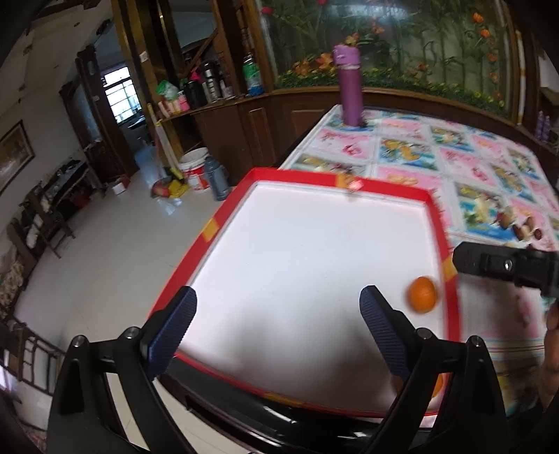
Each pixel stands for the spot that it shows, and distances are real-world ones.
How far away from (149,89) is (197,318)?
7.023 feet

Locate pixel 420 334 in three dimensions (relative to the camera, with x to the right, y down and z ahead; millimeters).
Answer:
(56, 41, 63)

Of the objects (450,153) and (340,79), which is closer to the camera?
(450,153)

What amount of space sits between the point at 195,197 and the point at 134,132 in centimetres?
293.9

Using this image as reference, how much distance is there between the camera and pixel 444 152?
0.347 m

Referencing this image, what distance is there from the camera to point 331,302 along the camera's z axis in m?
0.179

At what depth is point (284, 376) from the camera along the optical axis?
139 millimetres

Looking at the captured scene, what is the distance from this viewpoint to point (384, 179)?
0.310 metres

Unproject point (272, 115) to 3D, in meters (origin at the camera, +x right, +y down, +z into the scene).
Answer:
(-0.034, -0.816, 1.369)

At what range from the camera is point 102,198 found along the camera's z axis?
99.33 inches

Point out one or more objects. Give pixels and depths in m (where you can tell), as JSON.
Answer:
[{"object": "table", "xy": [489, 161]}, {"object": "red-rimmed white tray", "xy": [224, 217], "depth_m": 0.258}]

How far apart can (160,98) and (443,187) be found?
2.036 m

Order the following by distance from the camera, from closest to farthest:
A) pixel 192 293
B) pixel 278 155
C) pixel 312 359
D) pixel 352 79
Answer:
1. pixel 192 293
2. pixel 312 359
3. pixel 352 79
4. pixel 278 155

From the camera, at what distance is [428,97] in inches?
33.45

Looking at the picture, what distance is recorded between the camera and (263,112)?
1339mm

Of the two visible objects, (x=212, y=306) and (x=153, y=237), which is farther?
(x=153, y=237)

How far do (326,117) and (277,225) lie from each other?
0.434 meters

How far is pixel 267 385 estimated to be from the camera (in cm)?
13.6
